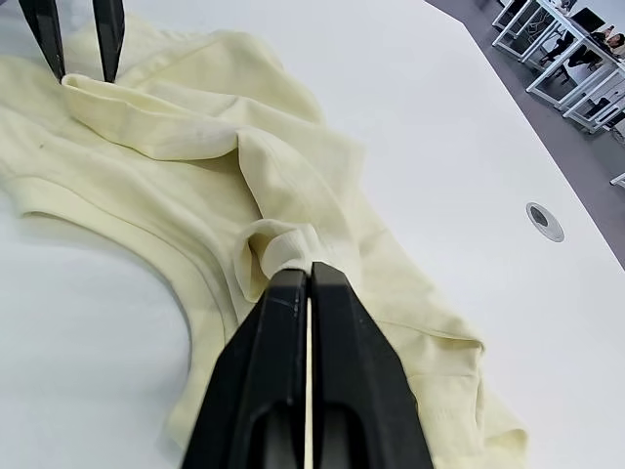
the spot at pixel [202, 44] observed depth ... 9.0 in.
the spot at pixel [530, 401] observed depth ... 8.3 in.
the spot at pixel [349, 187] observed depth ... 7.9 in.
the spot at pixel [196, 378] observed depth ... 5.4 in.
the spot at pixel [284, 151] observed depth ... 6.9 in.
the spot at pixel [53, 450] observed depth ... 4.3 in.
